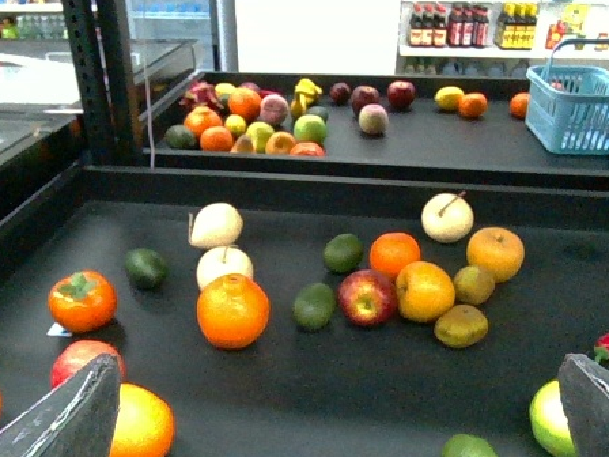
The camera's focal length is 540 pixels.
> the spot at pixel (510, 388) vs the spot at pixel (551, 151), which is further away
The spot at pixel (551, 151).
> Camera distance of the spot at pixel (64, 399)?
8 centimetres.
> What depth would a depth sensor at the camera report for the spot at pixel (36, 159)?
98 centimetres.
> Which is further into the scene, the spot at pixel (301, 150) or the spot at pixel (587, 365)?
The spot at pixel (301, 150).
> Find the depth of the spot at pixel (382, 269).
83 centimetres.
